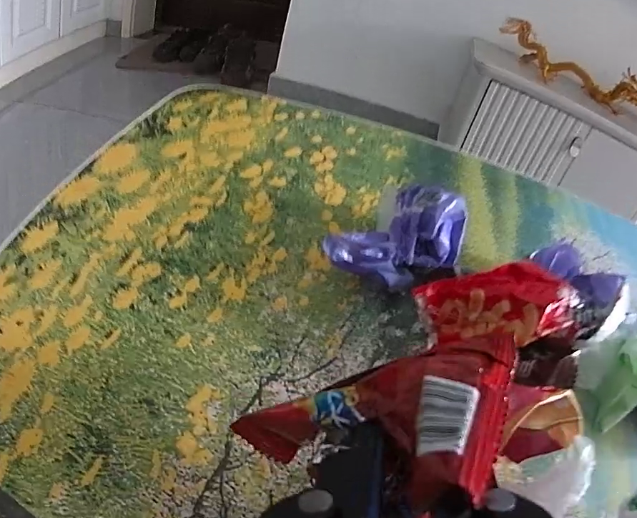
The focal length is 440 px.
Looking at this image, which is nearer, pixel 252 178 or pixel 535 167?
pixel 252 178

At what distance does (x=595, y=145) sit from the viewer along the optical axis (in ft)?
3.08

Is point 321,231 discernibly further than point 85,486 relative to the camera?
Yes

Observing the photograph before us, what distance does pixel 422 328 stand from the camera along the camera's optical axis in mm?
225

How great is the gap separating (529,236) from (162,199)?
264 millimetres

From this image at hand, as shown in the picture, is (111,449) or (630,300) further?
(630,300)

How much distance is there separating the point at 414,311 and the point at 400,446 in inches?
5.51

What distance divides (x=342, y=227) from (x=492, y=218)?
0.401 feet

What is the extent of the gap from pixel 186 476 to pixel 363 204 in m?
0.21

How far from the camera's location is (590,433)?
18.7 centimetres

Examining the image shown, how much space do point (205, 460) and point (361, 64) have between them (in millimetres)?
1357

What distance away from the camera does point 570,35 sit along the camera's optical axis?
999mm

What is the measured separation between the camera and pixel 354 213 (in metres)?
0.29

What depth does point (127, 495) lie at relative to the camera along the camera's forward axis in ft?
0.47

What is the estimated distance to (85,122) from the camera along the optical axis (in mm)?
1235

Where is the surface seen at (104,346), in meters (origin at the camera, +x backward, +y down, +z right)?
(-0.189, 0.038, -0.104)

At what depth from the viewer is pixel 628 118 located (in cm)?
97.3

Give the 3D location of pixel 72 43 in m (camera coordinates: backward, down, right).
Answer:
(-1.658, -1.018, -1.208)

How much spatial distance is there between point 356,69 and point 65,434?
137.1 centimetres

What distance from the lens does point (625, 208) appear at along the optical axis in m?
1.01

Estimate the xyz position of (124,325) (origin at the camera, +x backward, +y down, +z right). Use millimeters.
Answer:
(-199, 30, -97)

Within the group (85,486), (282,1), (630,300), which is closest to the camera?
(85,486)

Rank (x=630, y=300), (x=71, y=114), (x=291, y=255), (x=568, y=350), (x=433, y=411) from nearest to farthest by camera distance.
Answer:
(x=433, y=411)
(x=568, y=350)
(x=291, y=255)
(x=630, y=300)
(x=71, y=114)
